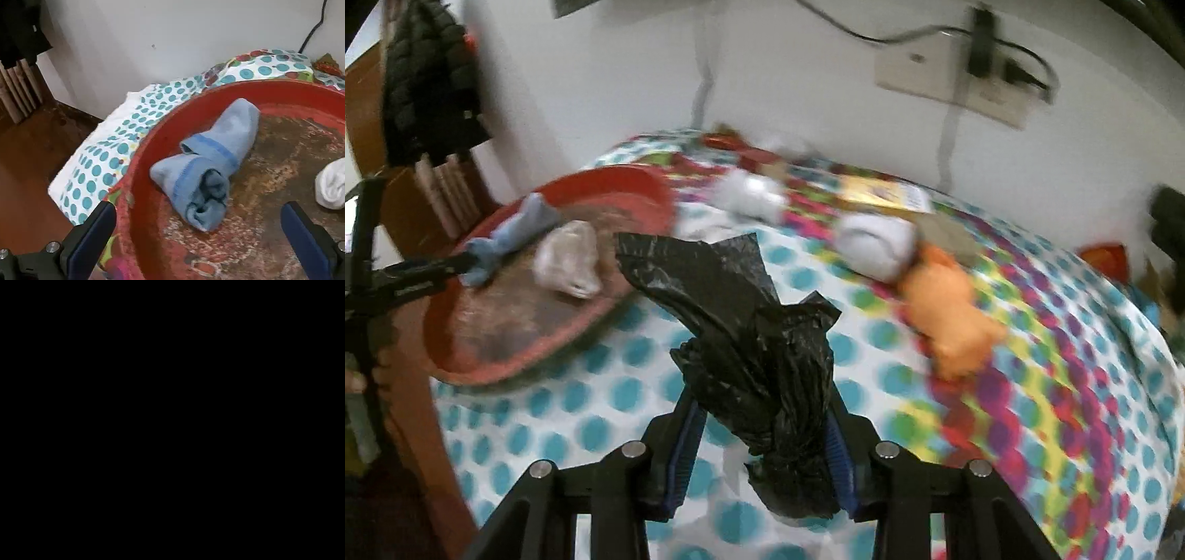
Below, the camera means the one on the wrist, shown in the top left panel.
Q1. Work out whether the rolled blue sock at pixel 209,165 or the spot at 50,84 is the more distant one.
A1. spot at 50,84

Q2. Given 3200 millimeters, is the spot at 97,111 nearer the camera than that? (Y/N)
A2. Y

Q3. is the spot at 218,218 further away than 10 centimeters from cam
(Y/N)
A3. Y

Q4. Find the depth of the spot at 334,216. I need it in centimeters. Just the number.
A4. 13.8

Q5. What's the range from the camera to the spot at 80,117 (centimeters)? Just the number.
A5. 157.1

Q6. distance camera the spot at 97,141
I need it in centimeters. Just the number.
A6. 52.0

